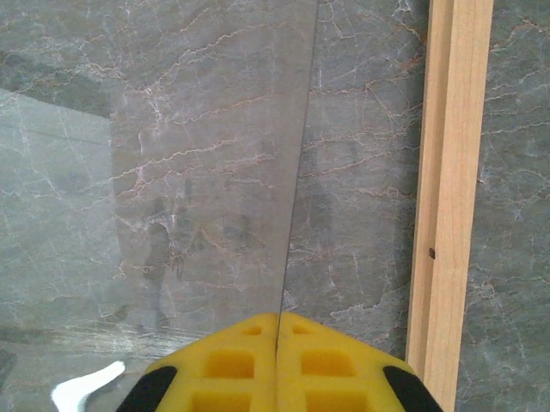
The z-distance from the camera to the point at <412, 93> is 0.181 meters.
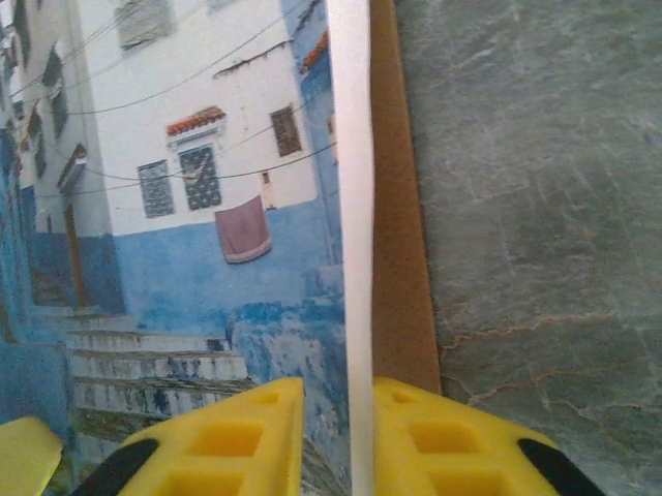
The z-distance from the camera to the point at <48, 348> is 0.194 meters.
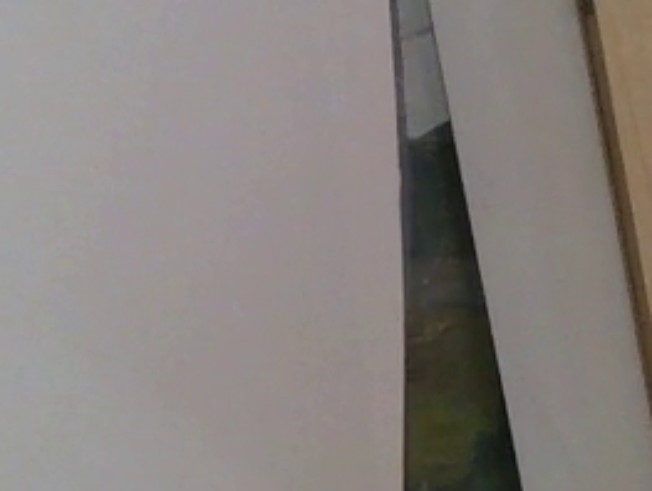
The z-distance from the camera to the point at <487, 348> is 0.179 meters.
